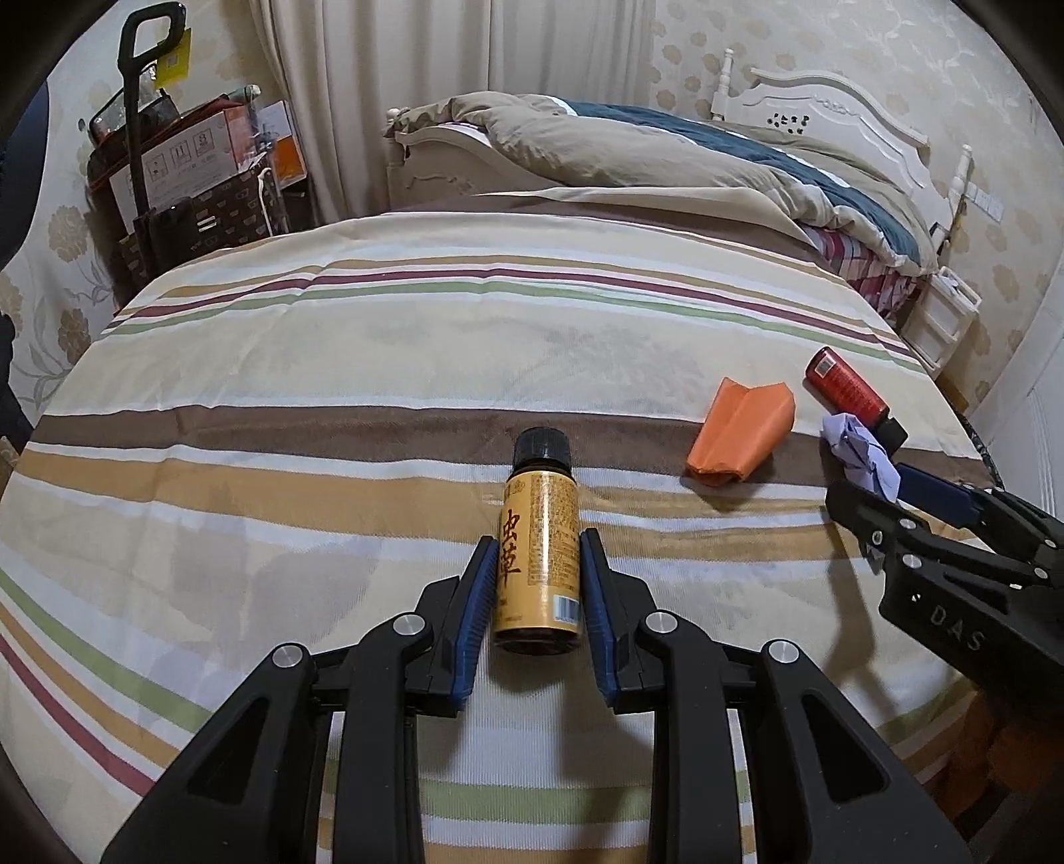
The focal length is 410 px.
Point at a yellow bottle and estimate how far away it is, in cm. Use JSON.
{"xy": [539, 551], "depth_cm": 10.6}
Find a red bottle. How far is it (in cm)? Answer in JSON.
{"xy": [848, 389], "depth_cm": 16.8}
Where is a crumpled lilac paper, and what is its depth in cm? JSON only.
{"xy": [862, 452], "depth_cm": 13.5}
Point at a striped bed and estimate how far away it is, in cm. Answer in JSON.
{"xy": [399, 345], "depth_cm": 19.1}
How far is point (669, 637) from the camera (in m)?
0.072
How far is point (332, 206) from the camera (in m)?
1.393
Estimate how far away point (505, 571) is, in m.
0.105
